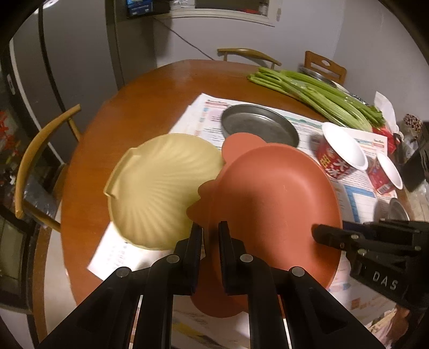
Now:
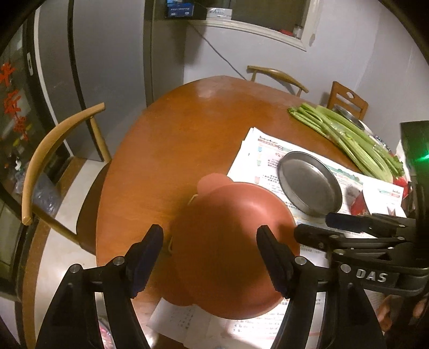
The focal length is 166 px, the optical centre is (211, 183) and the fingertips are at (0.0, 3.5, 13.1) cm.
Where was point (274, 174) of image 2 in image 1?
[217, 127]
